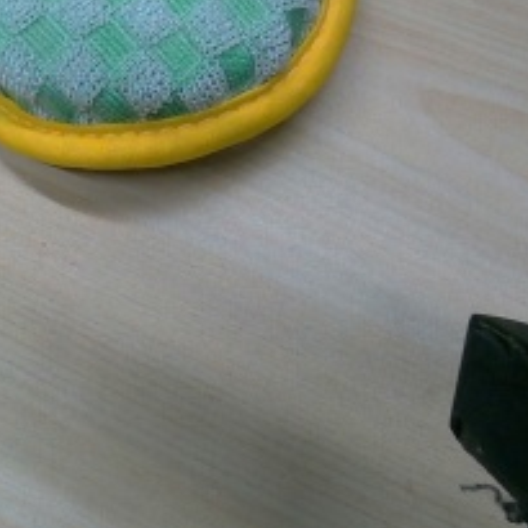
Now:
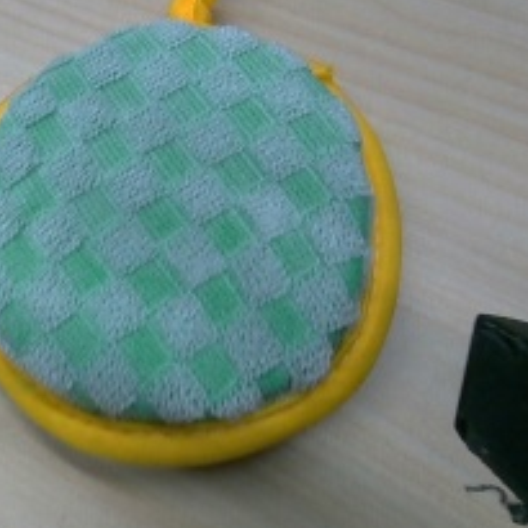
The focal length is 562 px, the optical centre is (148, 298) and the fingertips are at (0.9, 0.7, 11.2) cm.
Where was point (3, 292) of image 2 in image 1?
out of view
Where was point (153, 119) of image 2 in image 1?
out of view
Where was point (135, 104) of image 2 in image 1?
out of view
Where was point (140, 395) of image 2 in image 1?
[108, 81]
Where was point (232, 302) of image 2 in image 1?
out of view
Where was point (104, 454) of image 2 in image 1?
[78, 161]
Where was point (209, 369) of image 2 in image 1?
[174, 52]
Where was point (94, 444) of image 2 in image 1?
[67, 155]
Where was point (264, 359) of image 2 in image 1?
[225, 37]
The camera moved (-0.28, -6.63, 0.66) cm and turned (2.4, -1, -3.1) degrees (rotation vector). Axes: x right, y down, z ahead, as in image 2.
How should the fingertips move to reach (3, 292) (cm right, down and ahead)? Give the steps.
Match in image 1: out of view, so can't triangulate
Depth by eye: about 13.1 cm
Right of the camera = (x - centre x) * depth / focal length = (3 - 148) * 13.1 / 562 = -3.4 cm
Down from the camera = (y - centre y) * depth / focal length = (292 - 298) * 13.1 / 562 = -0.1 cm
Offset = (right, down, depth) - fingertips = (-3.4, -0.1, 13.1) - (0.9, 0.7, 11.2) = (-4.3, -0.8, 1.9) cm
Between the fingers? no
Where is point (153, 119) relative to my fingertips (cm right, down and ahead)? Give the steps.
Match in image 1: out of view, so can't triangulate
Depth by eye: about 13.5 cm
Right of the camera = (x - centre x) * depth / focal length = (153 - 148) * 13.5 / 562 = 0.1 cm
Down from the camera = (y - centre y) * depth / focal length = (119 - 298) * 13.5 / 562 = -4.3 cm
Offset = (right, down, depth) - fingertips = (0.1, -4.3, 13.5) - (0.9, 0.7, 11.2) = (-0.8, -5.0, 2.3) cm
Between the fingers? no
